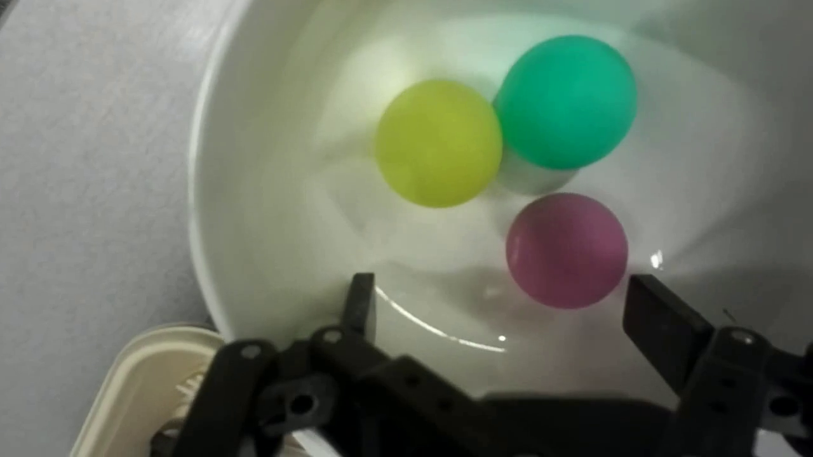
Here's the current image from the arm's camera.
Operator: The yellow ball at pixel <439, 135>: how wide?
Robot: 4.0 centimeters
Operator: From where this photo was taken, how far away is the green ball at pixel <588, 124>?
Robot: 13.1 centimeters
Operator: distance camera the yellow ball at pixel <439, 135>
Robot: 14.2 centimeters
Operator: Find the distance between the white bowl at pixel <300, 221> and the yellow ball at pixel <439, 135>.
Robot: 5.1 centimeters
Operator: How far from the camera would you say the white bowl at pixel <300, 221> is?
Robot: 14.7 centimeters
